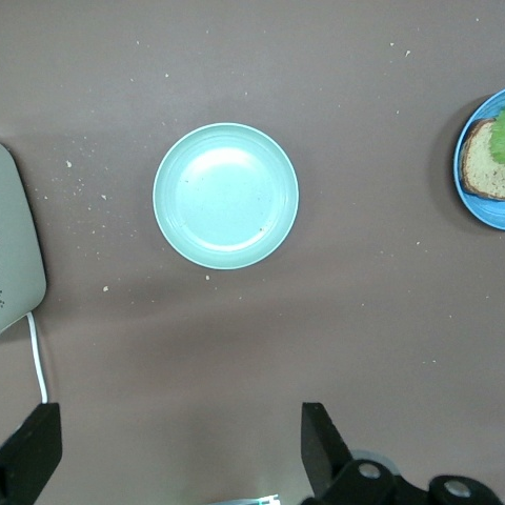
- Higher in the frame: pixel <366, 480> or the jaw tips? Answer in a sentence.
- In the frame, the jaw tips appear higher than pixel <366, 480>.
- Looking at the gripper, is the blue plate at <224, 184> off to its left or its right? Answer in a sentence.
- To bring the tool in line with the blue plate at <224, 184>, nudge it right.
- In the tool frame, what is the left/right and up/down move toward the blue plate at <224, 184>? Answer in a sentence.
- The alignment correction needed for the blue plate at <224, 184> in the gripper's frame is 1.3 in to the right and 5.0 in up.
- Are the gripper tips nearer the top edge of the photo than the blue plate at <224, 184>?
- No.
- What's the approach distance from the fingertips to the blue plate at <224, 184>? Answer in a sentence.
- In the gripper's forward direction, the gap from the tips to the blue plate at <224, 184> measures 16.5 in.
